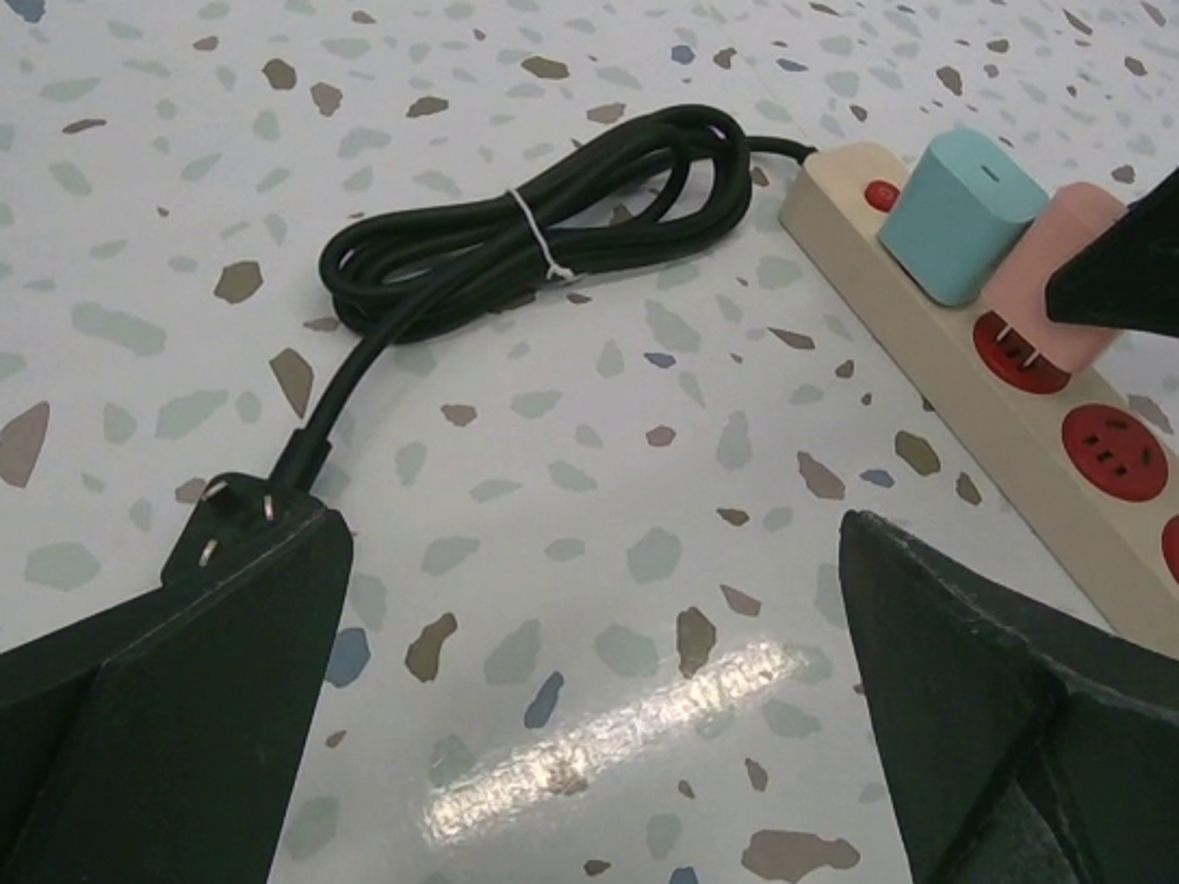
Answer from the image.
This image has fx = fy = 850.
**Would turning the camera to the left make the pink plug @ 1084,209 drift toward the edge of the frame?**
Yes.

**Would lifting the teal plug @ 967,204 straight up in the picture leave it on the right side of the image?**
Yes.

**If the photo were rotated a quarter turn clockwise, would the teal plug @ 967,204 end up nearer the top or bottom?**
Bottom.

